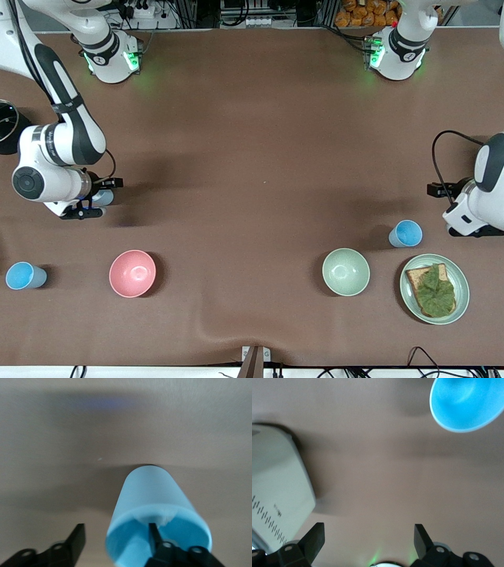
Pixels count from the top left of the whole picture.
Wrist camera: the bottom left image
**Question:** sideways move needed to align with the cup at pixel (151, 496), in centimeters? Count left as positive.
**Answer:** -3.0

